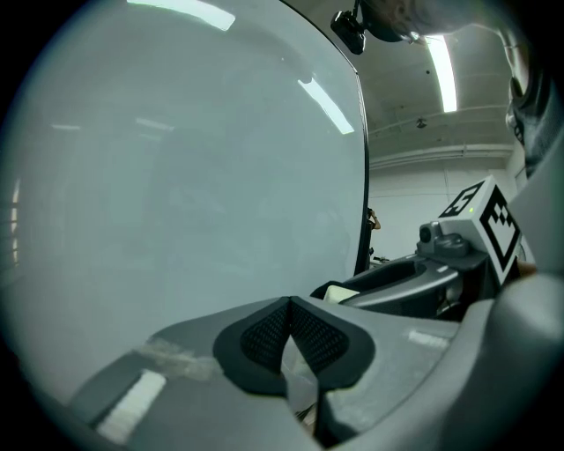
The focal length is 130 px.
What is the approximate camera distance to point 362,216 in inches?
10.69

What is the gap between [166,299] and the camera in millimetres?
109

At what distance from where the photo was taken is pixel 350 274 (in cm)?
27.2

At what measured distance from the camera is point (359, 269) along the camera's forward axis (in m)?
0.286

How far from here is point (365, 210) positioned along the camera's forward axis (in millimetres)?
272

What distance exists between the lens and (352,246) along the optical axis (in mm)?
263

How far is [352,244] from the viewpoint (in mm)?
264

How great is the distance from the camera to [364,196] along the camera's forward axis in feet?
0.880
